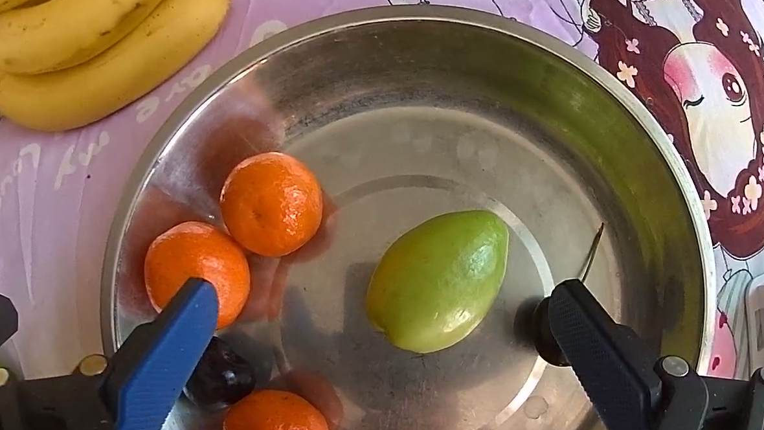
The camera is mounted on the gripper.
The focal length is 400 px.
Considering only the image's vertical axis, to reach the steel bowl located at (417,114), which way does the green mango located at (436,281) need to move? up
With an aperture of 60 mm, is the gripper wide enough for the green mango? yep
